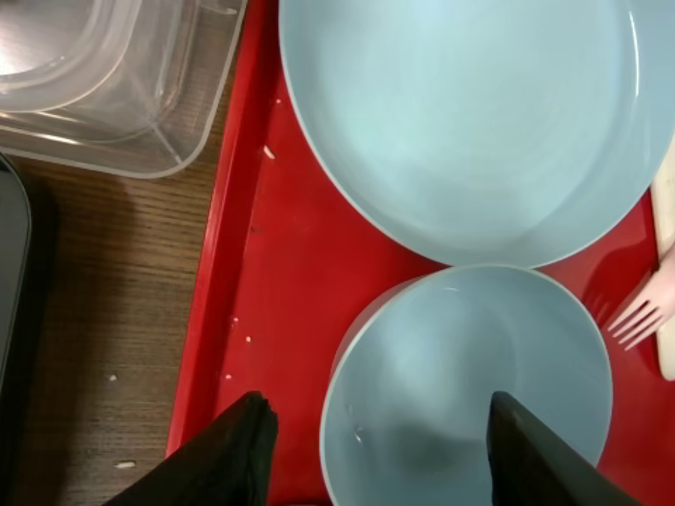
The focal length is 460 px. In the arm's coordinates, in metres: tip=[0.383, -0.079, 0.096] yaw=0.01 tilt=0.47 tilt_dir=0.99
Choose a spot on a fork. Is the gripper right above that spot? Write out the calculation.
Fork: at (657, 301)
Where the gripper would land: (313, 316)
Offset right in the image ≈ 0.165 m
Offset up in the image ≈ 0.002 m
Image right, in the arm's axes = (cos(yaw), sin(yaw)) = (cos(0.01), sin(0.01)) = (1.000, 0.010)
Image up, in the arm's axes = (-sin(yaw), cos(yaw)) = (-0.010, 1.000)
Move = offset right × image right + offset up × image up = 0.165 × (1.000, 0.010) + 0.002 × (-0.010, 1.000) = (0.165, 0.004) m
Goal = tip + move = (0.383, -0.079) + (0.165, 0.004) = (0.548, -0.075) m
Length of the move = √(0.165² + 0.004²) = 0.165 m
Lined up (within 0.02 m)? 0.165 ≥ 0.02, so no
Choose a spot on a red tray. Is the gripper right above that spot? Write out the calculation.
Red tray: at (298, 264)
Where the gripper would land: (313, 316)
Offset right in the image ≈ -0.007 m
Offset up in the image ≈ 0.022 m
Image right, in the arm's axes = (cos(yaw), sin(yaw)) = (cos(0.01), sin(0.01)) = (1.000, 0.010)
Image up, in the arm's axes = (-sin(yaw), cos(yaw)) = (-0.010, 1.000)
Move = offset right × image right + offset up × image up = -0.007 × (1.000, 0.010) + 0.022 × (-0.010, 1.000) = (-0.007, 0.022) m
Goal = tip + move = (0.383, -0.079) + (-0.007, 0.022) = (0.376, -0.057) m
Length of the move = √((-0.007)² + 0.022²) = 0.023 m
Lined up (within 0.02 m)? 0.023 ≥ 0.02, so no
